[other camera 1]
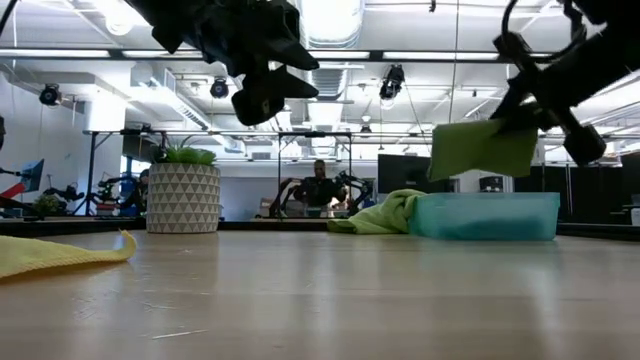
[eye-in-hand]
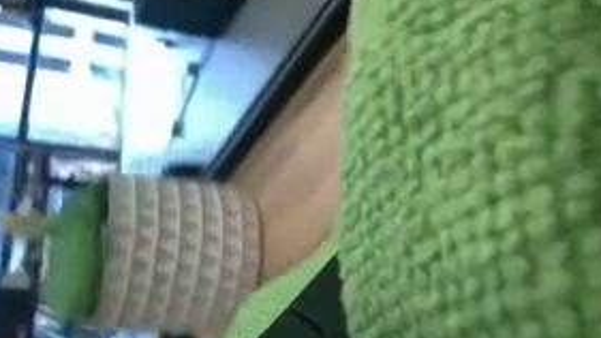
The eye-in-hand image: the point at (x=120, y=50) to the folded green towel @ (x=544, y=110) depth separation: 470 centimetres
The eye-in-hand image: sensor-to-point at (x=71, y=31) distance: 468 centimetres
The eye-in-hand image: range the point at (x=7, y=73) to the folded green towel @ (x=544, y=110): 487 centimetres
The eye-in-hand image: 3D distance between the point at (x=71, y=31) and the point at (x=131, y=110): 64 centimetres
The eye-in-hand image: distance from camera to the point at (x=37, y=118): 452 centimetres
